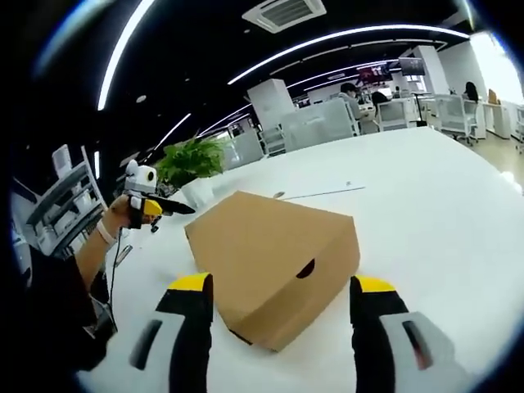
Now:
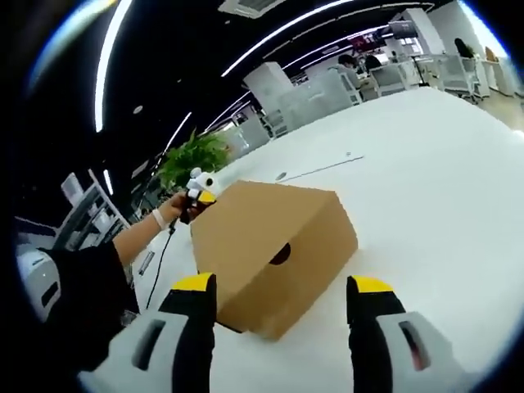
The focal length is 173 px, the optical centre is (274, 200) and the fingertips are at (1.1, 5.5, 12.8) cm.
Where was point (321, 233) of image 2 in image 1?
[336, 253]
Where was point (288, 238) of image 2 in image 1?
[312, 255]
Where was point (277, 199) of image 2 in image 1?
[289, 217]
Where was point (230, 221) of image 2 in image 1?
[238, 232]
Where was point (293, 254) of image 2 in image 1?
[315, 269]
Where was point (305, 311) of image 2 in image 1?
[309, 324]
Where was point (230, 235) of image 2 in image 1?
[240, 246]
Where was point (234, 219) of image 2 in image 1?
[243, 230]
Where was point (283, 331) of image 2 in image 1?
[286, 343]
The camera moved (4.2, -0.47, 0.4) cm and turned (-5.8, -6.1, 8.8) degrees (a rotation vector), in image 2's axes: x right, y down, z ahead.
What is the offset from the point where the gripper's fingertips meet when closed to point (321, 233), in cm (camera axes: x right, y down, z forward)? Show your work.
In image 1: (336, 253)
Lens distortion: too large to triangulate
Estimated depth ≈ 14.6 cm
Right of the camera ≈ 4.1 cm
Down from the camera ≈ 3.0 cm
Offset = (right, down, depth) − fingertips = (4.1, 3.0, 14.6) − (1.1, 5.5, 12.8) = (3.0, -2.5, 1.8) cm
Would closing now pinch that exact spot? no
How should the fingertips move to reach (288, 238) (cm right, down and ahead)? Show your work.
In image 1: (312, 255)
Lens distortion: small
Without the rotation = (312, 255) rotated by (5.8, 6.1, -8.8) degrees = (337, 230)
Shift in x = 337 − 288 = 49 px
Pixels from centre = 337 − 274 = 63 px
Depth = (focal length × move right − pixels from centre × move ahead) / shift = (173 × 4.2 − 63 × 0.4) / 49 = (726.6 − 25.2) / 49 = 701.4 / 49 = 14.3 cm
Right of the camera ≈ 1.2 cm
Down from the camera ≈ 3.3 cm
Offset = (right, down, depth) − fingertips = (1.2, 3.3, 14.3) − (1.1, 5.5, 12.8) = (0.1, -2.2, 1.5) cm
Would closing now pinch that exact spot? no
